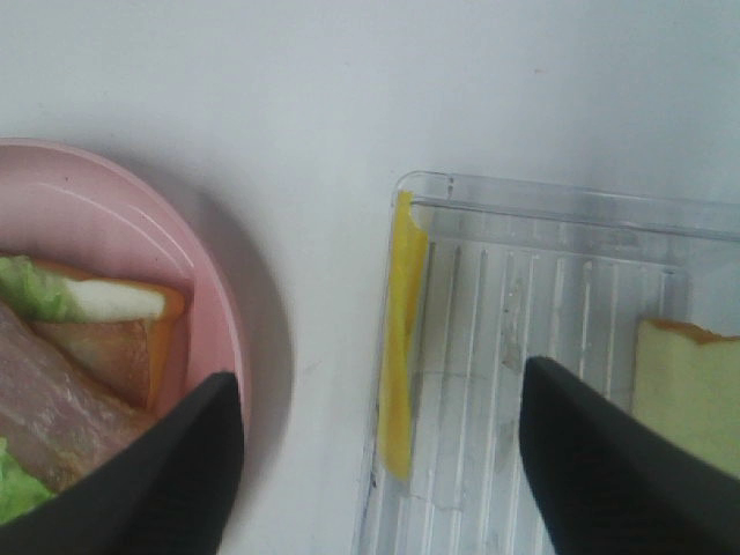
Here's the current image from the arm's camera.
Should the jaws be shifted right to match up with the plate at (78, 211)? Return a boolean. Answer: False
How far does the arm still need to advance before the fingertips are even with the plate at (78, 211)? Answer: 150 mm
